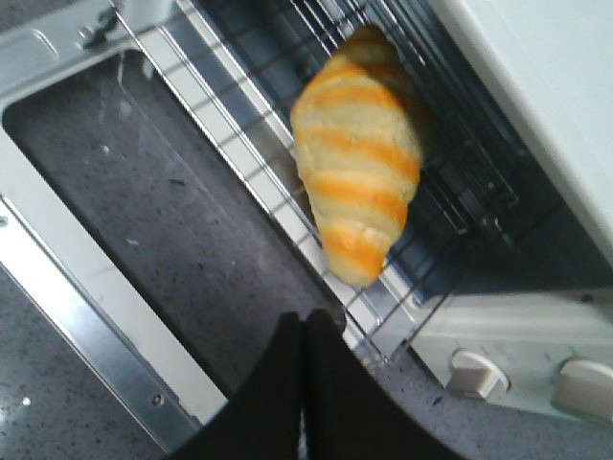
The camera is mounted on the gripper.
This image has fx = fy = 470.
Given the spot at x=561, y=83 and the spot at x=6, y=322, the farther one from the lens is the spot at x=6, y=322.
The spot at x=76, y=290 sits nine inches from the camera.
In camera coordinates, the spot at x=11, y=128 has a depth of ten inches.
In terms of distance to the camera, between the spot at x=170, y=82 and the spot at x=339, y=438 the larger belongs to the spot at x=170, y=82.
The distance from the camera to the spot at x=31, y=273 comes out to nine inches.
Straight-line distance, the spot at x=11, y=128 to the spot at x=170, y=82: three inches.
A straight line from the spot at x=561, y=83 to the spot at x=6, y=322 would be eleven inches long.
